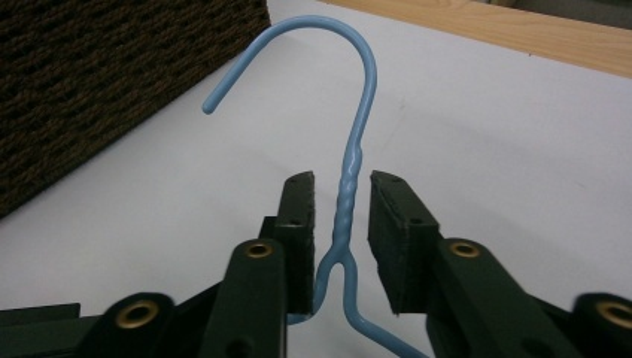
Looking at pixel (x=479, y=217) and pixel (x=173, y=188), what sits nearer the lens is pixel (x=479, y=217).
In this image, pixel (x=270, y=48) is behind pixel (x=288, y=91) by roughly 43mm.
The actual distance between pixel (x=224, y=17) and pixel (x=479, y=217) is close to 254mm.
In camera coordinates, pixel (x=334, y=322) has a depth of 153mm.
Pixel (x=224, y=17) has a depth from the camera of 279mm.
From the viewpoint of this photo, pixel (x=258, y=127) is 243mm away.
Going straight from pixel (x=270, y=48) to pixel (x=173, y=188) covers 164mm.
